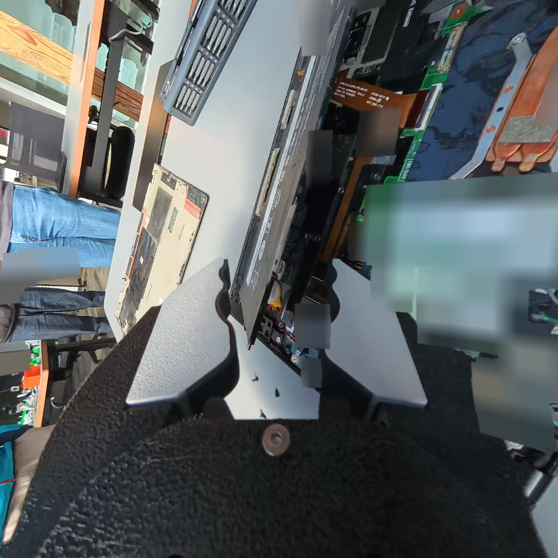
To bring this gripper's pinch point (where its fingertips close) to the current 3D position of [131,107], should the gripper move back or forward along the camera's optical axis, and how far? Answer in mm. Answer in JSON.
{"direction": "forward", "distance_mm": 1784}

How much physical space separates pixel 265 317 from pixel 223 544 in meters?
0.157

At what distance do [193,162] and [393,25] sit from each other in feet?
0.830

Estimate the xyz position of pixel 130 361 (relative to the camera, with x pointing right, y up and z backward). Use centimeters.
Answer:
(-4.4, -2.5, -6.9)

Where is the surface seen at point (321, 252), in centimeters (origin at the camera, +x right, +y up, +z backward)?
(2.9, 1.8, -16.1)

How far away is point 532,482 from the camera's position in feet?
0.294

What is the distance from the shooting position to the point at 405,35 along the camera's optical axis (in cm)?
13.1

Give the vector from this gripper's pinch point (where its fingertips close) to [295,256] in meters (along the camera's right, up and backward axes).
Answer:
(0.013, 0.007, -0.034)

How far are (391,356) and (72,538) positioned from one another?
7.7cm

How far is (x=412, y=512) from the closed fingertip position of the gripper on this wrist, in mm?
117

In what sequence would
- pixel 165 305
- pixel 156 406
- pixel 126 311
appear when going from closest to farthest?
pixel 156 406 → pixel 165 305 → pixel 126 311

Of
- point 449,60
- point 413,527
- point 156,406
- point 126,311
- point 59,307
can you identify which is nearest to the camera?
point 413,527

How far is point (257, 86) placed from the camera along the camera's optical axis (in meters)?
0.233

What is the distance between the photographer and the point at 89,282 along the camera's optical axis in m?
4.557

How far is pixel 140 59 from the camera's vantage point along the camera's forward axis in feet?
10.126

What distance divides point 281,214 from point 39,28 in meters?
4.384

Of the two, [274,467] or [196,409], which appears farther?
[196,409]

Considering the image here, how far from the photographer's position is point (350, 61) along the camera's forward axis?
0.156 meters

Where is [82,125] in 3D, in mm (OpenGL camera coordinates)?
(-1010, 787, -1201)

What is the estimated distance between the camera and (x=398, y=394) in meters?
0.061

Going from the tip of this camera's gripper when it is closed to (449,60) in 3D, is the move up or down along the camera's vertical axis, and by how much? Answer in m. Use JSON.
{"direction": "up", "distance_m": 0.098}

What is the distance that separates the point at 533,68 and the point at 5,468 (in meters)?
1.688

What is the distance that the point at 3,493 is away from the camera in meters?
0.890

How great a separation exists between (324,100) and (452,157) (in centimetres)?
6.9

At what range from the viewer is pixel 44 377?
1622mm

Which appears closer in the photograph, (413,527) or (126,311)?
(413,527)

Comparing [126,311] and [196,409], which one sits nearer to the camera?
[196,409]
